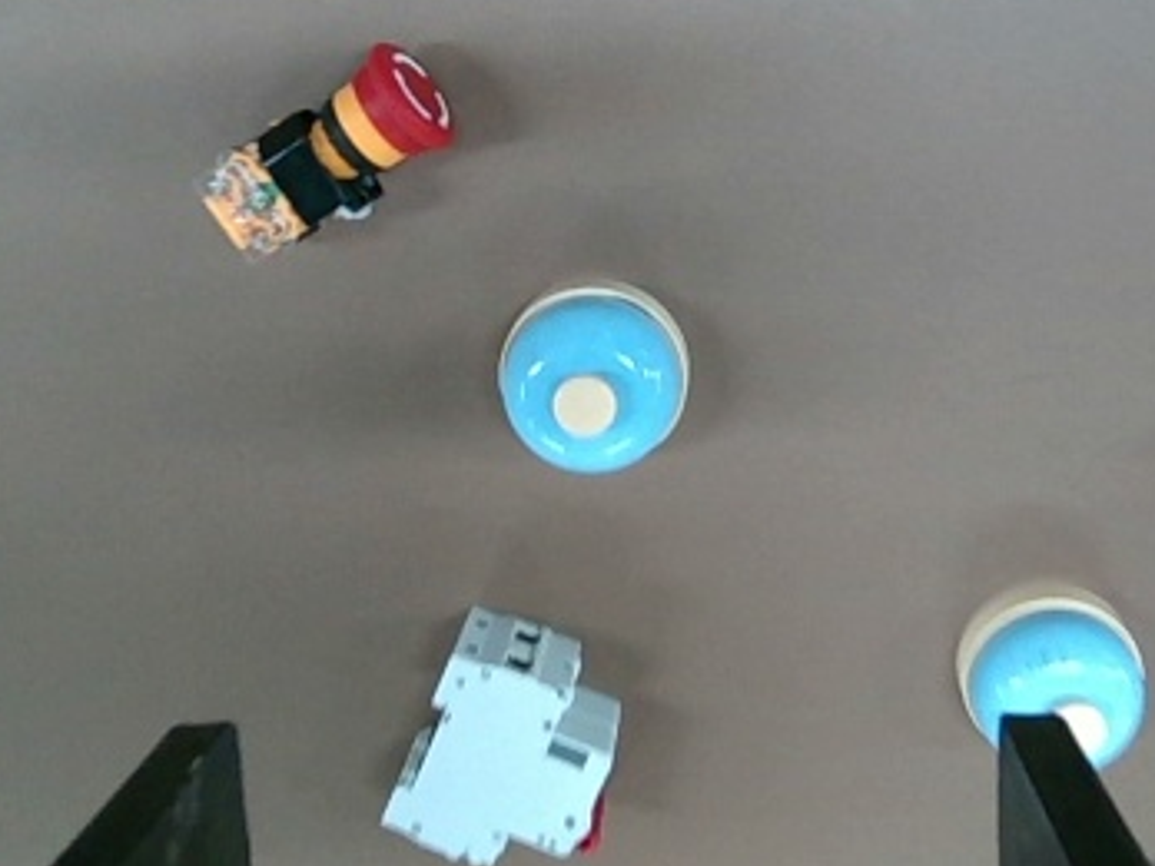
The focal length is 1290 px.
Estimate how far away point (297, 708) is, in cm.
47.9
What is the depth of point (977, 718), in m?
0.45
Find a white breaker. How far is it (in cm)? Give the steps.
Position in the image: (516, 758)
Edge pixels: (470, 864), (567, 638)
Apparent span = sqrt((567 - 470)**2 + (864 - 638)**2) = 246 px
Physical span ~ 8.4 cm
Depth = focal length * physical span / apparent span = 1290 * 8.4 / 246 = 44.0 cm
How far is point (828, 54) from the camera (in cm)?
41.6
